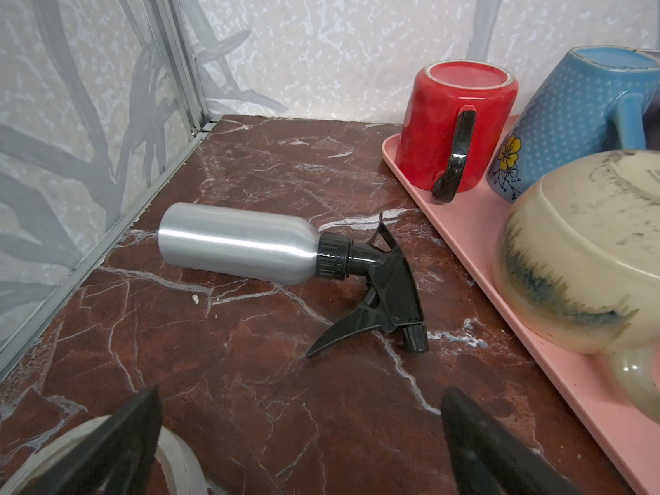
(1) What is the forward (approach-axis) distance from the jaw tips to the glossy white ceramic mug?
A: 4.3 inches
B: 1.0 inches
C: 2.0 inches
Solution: C: 2.0 inches
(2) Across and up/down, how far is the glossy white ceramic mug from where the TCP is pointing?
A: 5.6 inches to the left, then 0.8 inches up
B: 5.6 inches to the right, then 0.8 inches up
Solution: B: 5.6 inches to the right, then 0.8 inches up
